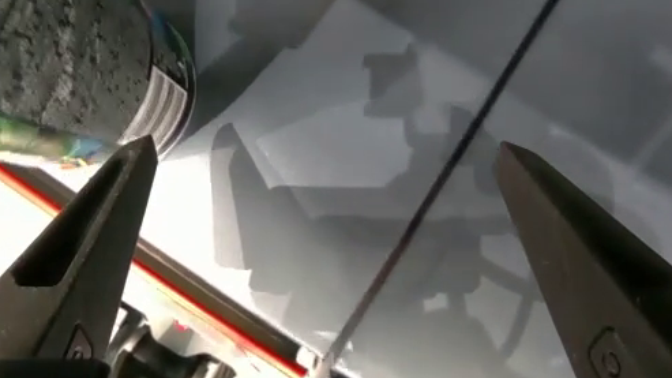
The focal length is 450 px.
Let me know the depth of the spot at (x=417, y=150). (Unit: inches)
7.3
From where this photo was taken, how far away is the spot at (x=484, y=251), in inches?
7.3
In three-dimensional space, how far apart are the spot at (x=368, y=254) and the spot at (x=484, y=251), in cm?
4.6
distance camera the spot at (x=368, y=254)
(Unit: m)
0.181
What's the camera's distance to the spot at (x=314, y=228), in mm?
180
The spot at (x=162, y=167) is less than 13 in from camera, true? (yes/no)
yes
